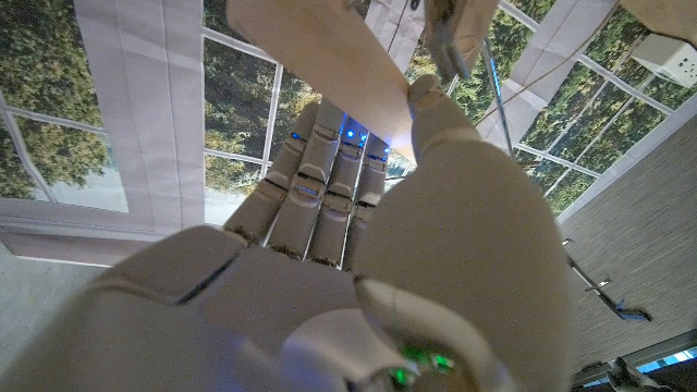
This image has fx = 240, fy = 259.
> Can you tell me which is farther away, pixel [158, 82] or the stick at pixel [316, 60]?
For pixel [158, 82] versus the stick at pixel [316, 60], the deeper object is pixel [158, 82].
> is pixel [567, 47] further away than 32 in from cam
no
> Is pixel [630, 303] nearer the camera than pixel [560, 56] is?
no
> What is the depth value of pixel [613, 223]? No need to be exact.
From the lens, pixel [613, 223] is about 59 in away.
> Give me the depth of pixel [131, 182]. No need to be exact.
Measured from the camera, pixel [131, 182] is 20 in away.
